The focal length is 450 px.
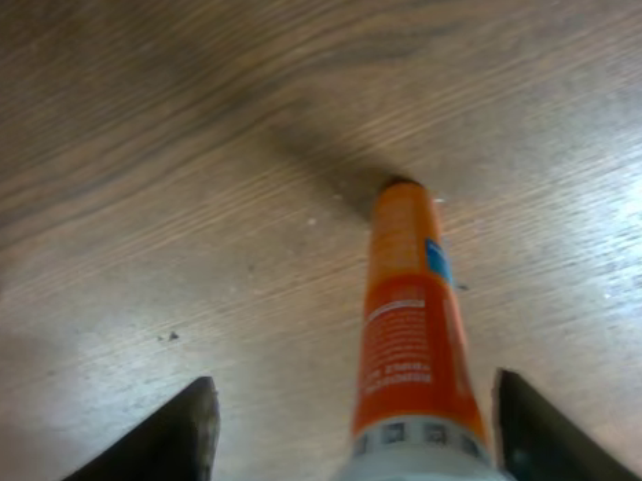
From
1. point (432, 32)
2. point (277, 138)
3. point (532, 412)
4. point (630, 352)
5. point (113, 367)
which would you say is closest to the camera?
point (532, 412)

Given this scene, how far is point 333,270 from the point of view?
21.1cm

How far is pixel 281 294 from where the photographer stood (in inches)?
8.69

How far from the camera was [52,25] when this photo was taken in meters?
0.174

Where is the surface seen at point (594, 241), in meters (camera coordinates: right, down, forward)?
(0.118, 0.000, 0.188)

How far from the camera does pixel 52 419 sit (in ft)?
0.949

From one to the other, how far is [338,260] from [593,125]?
0.118 m

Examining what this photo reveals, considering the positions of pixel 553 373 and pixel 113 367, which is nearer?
pixel 553 373

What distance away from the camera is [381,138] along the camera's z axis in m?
0.179

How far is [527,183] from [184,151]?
0.144 metres

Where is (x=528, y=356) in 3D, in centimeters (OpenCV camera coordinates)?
(10.5, 5.8, 22.0)

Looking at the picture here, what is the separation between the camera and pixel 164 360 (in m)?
0.252

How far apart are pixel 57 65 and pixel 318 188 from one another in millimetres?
116

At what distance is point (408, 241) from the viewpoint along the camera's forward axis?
14.1 cm

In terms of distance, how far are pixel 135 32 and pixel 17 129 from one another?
0.073 meters

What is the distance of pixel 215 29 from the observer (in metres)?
0.168

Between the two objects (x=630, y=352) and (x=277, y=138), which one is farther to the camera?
(x=630, y=352)

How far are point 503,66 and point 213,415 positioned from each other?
5.92 inches

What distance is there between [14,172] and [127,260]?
0.063m

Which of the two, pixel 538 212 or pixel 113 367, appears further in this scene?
pixel 113 367

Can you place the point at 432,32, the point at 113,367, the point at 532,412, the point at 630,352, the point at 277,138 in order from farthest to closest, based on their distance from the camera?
the point at 113,367
the point at 630,352
the point at 277,138
the point at 432,32
the point at 532,412

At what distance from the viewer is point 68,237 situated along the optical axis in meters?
0.221

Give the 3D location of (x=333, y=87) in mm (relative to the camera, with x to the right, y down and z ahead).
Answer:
(5, -59, 172)
